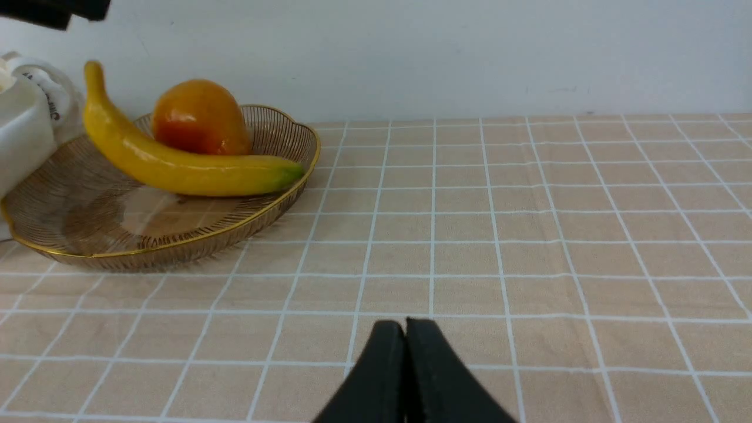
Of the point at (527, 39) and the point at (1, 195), the point at (527, 39) is higher.
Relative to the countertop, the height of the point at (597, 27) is 4 inches.
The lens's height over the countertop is 9 inches.
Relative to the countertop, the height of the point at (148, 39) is 3 inches.
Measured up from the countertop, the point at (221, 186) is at 1 inch.
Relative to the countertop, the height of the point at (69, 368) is 0 inches.
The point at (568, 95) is 1 inch above the countertop.
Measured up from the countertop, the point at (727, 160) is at 0 inches.
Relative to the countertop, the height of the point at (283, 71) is 2 inches.
